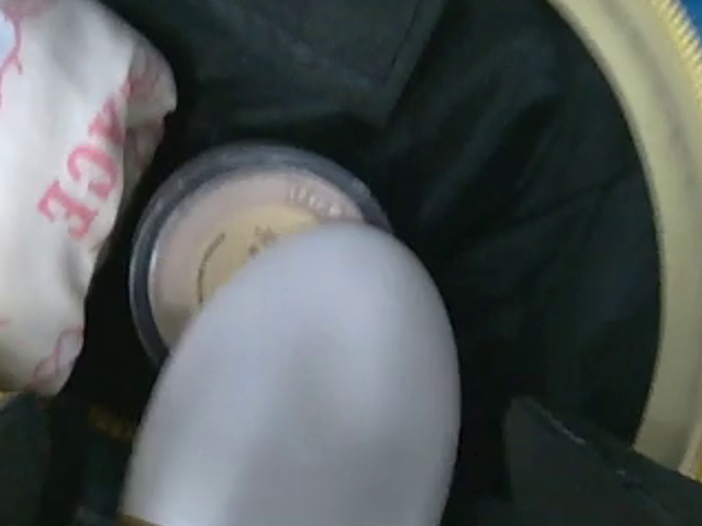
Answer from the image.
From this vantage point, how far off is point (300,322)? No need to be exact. roughly 167 mm
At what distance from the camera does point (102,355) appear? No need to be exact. roughly 197 mm
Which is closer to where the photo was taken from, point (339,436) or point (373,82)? point (339,436)
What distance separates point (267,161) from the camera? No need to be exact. roughly 196 mm
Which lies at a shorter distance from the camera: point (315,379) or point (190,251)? point (315,379)
